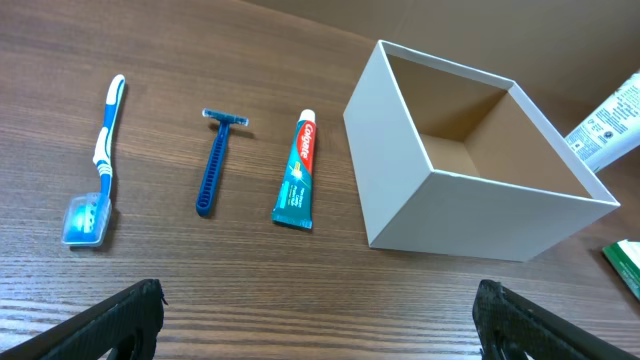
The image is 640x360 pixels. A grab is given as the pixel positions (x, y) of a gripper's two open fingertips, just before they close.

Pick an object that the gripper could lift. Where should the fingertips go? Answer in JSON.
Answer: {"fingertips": [[275, 159], [319, 169]]}

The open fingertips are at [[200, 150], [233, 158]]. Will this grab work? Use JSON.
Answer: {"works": true}

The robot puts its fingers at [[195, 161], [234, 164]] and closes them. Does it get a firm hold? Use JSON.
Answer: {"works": true}

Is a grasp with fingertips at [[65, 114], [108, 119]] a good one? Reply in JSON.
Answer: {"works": false, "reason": "finger_hits_object"}

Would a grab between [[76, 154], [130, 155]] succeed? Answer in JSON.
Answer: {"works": true}

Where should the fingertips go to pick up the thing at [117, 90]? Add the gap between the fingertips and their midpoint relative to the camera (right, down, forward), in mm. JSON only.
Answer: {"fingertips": [[83, 148], [127, 151]], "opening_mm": 31, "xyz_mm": [-175, -25, 262]}

